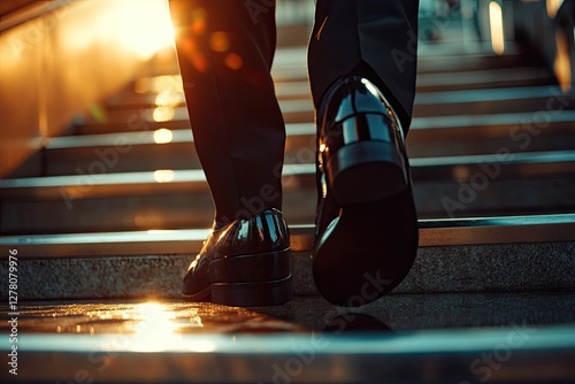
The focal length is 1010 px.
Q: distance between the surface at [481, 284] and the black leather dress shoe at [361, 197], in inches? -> Straight line: 13.7 inches.
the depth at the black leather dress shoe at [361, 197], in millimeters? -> Approximately 919 millimeters.
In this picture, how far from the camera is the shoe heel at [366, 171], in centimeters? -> About 90.1 centimeters from the camera.
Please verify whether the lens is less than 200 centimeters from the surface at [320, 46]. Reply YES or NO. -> YES
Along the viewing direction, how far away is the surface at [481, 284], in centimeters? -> Close to 120.7 centimeters.
